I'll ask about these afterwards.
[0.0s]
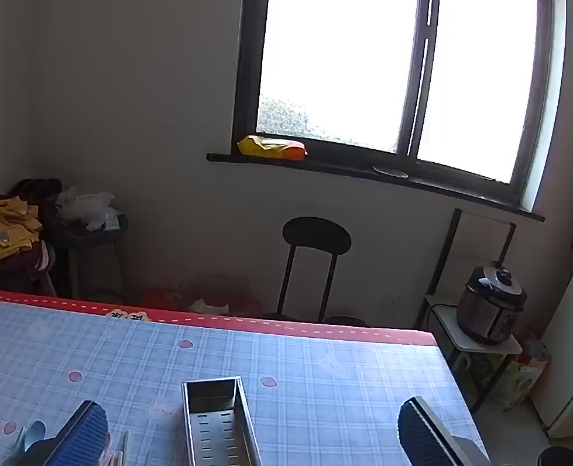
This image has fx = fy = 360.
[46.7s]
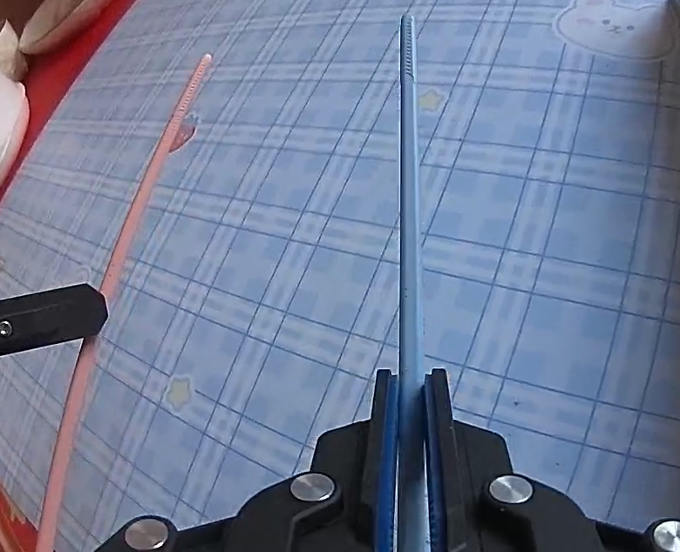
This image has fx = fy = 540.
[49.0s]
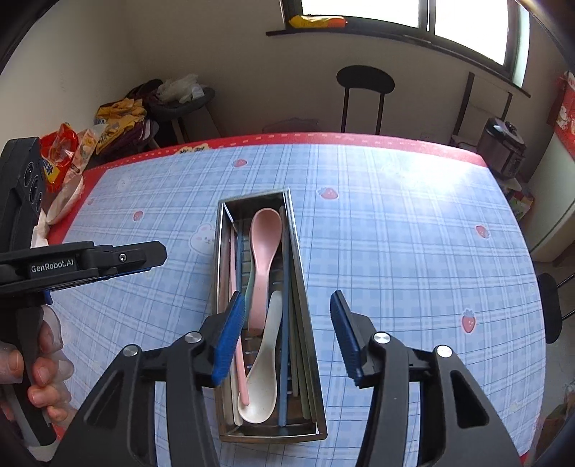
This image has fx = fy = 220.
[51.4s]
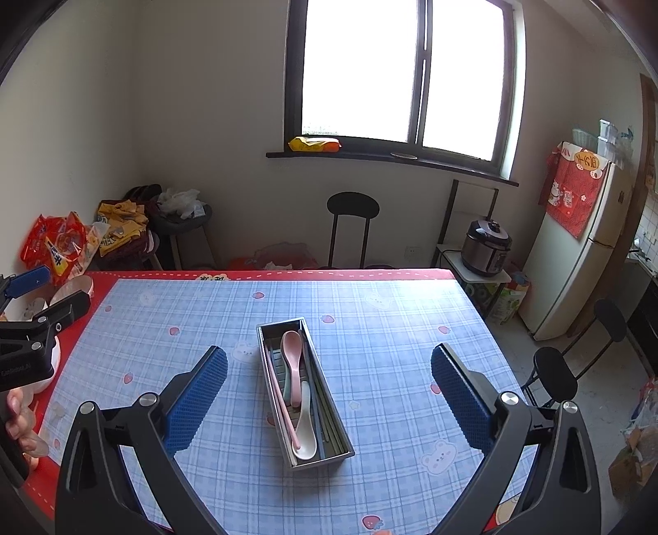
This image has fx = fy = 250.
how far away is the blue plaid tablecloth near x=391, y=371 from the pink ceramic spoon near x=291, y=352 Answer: 19.2 centimetres.
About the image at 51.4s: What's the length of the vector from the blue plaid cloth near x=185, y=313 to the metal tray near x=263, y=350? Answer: 25.1 centimetres.
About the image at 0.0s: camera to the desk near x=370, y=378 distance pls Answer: 63.5 centimetres.
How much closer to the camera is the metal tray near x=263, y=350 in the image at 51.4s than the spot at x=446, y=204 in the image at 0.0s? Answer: 101.7 centimetres.
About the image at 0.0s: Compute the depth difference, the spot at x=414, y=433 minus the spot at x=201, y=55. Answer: -109.8 centimetres.
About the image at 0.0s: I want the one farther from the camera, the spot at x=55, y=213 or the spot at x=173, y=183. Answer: The spot at x=173, y=183.
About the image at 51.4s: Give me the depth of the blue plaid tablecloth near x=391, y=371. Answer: 44.6 centimetres.
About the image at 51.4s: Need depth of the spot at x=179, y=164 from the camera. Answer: 108.6 centimetres.
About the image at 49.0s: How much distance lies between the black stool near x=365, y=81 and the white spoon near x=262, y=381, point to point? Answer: 100.6 centimetres.
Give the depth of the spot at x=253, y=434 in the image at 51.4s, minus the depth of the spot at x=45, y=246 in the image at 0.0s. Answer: -64.3 centimetres.
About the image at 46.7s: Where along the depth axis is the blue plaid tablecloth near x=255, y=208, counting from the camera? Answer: 27.9 centimetres.
